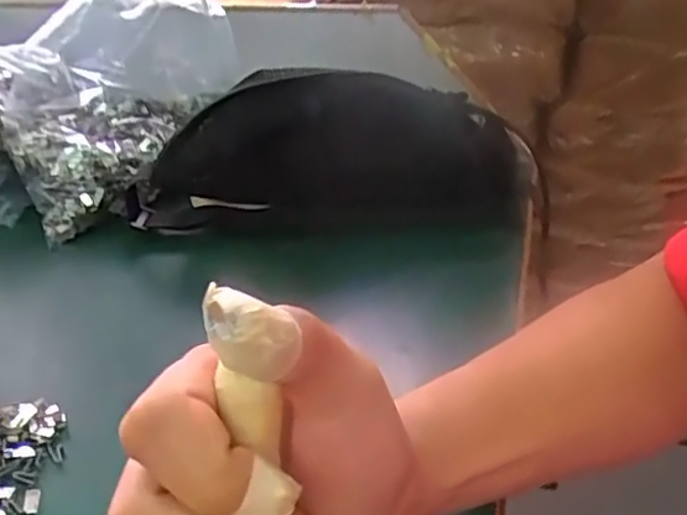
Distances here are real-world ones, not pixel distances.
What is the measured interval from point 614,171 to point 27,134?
1.03 meters

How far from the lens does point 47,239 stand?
1.773 ft

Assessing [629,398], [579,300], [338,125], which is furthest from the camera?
[338,125]

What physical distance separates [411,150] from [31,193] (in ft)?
1.04

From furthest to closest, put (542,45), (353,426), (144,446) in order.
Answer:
(542,45)
(353,426)
(144,446)

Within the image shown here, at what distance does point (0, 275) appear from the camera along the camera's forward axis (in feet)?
1.73

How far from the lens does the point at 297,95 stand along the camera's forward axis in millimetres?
494

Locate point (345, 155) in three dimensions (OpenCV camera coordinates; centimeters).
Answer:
(0.2, -7.5, 51.3)

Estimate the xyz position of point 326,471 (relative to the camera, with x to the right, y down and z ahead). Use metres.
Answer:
(-0.005, 0.064, 0.210)

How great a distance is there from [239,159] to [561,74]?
900 millimetres

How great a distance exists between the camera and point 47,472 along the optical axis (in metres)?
0.34

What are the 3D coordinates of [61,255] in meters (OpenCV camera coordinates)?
(-0.216, -0.001, 0.540)

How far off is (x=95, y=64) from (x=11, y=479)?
1.252 feet

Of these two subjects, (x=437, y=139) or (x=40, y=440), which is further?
(x=437, y=139)

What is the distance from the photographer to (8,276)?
1.736 feet

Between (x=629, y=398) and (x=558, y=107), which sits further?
(x=558, y=107)

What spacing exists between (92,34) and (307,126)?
0.707 feet

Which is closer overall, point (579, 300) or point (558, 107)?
point (579, 300)

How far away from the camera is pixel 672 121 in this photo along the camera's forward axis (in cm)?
121.7

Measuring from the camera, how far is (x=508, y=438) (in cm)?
28.2

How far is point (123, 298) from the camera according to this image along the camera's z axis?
0.54 m

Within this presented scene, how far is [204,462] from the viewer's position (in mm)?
176

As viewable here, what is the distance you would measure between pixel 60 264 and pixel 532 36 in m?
0.93
